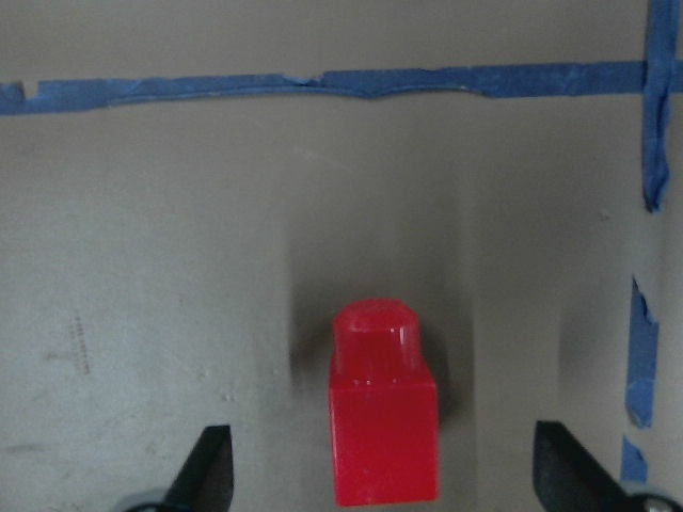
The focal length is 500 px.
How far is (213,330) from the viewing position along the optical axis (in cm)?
16.9

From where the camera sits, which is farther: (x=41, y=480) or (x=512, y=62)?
(x=41, y=480)

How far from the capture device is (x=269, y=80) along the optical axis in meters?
0.15

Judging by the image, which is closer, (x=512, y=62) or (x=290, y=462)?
(x=512, y=62)

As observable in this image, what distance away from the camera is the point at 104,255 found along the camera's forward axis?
0.16m

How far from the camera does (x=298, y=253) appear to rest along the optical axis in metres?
0.17

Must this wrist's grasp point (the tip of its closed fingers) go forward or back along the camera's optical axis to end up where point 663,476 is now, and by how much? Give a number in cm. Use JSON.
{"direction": "forward", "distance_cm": 2.0}

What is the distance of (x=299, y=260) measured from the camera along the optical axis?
0.17 m

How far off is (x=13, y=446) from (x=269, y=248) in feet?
0.39

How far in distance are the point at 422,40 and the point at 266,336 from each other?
10.8 cm

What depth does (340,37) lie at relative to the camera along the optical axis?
0.502ft

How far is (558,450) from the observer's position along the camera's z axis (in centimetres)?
12.8

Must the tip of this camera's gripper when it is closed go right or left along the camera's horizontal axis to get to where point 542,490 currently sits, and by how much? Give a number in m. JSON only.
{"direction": "right", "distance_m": 0.045}

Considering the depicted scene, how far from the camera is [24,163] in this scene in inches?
6.24

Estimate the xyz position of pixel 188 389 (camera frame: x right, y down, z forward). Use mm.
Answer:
(-54, 47, 172)

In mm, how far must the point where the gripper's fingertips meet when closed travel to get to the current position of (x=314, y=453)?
31

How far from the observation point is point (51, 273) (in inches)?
6.49

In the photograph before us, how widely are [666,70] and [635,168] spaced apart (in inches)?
1.22

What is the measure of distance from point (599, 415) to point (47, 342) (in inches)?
7.63

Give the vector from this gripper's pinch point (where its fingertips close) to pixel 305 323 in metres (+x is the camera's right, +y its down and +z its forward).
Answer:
(-0.025, -0.035, 0.009)

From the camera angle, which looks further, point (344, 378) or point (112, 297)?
point (112, 297)

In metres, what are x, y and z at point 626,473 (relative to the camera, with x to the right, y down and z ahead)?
(0.103, 0.079, 0.180)

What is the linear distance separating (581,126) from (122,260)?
0.15 metres

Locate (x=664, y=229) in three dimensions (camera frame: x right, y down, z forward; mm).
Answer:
(106, -9, 164)
